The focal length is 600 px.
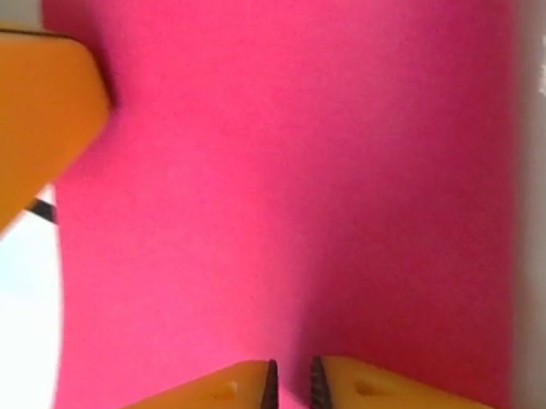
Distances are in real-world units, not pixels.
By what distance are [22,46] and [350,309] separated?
6.4cm

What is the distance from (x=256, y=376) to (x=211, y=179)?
34 millimetres

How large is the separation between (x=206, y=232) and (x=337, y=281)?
26 mm

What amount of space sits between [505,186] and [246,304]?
0.159 feet

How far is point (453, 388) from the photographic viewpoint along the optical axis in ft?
0.28

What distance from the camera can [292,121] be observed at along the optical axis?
8.9 centimetres

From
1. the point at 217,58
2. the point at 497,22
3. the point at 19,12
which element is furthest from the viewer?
the point at 19,12

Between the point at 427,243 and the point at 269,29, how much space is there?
0.125 ft

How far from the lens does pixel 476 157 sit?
75 millimetres

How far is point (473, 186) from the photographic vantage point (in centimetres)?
7.6

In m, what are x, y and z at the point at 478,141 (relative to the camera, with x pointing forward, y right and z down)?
(0.074, 0.026, -0.008)

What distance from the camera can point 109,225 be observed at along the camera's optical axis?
11.8 cm

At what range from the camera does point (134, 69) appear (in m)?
0.10

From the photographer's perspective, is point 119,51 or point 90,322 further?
point 90,322

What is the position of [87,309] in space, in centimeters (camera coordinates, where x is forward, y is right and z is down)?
(12.8, -3.9, 2.2)

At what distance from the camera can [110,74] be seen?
0.11m

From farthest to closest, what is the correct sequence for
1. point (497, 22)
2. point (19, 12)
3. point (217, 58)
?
point (19, 12) → point (217, 58) → point (497, 22)

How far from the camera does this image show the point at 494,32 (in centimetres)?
6.9

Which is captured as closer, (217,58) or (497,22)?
(497,22)

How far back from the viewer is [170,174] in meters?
0.11

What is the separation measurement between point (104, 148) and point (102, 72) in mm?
14

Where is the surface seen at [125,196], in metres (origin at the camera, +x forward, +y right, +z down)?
(0.114, -0.028, -0.002)
